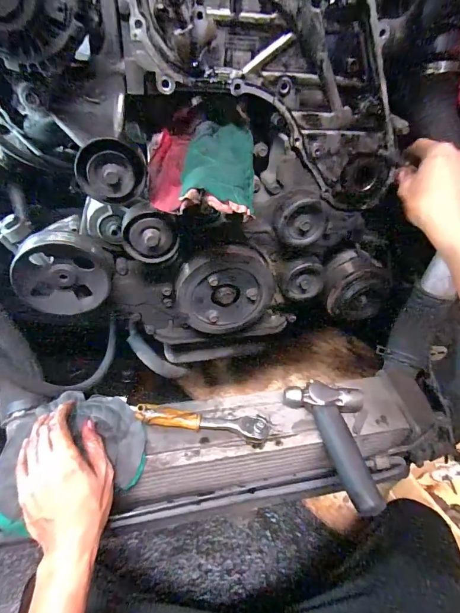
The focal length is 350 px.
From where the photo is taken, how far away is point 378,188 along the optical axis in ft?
1.763

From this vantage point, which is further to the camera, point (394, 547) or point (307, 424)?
point (394, 547)

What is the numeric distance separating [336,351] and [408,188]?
782mm

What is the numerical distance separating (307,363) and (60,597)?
2.951ft

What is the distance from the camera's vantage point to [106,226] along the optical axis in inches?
19.25

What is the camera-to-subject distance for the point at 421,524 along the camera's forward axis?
602mm

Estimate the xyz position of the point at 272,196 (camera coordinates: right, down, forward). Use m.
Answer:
(0.061, -0.157, 0.504)

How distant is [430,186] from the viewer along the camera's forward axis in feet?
1.218

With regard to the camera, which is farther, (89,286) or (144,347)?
(144,347)

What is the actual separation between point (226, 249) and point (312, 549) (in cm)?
68.8

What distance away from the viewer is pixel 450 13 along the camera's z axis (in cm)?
44.5

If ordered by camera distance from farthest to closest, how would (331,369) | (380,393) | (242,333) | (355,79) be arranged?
(331,369)
(242,333)
(380,393)
(355,79)

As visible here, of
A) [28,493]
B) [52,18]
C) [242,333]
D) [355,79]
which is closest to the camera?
[52,18]

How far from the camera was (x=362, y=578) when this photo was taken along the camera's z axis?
0.538m

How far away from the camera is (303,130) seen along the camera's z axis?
0.462 metres

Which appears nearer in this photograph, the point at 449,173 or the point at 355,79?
the point at 449,173

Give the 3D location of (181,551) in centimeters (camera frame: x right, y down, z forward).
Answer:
(-10.3, 51.6, 74.6)

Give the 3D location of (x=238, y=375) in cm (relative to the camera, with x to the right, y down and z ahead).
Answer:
(2.5, 19.9, 102.0)

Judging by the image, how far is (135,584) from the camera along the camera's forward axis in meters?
0.686

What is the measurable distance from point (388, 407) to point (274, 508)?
1.455 feet

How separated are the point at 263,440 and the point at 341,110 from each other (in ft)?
1.464

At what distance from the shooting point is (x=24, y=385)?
53.2cm

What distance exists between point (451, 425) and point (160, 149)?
66.6 centimetres
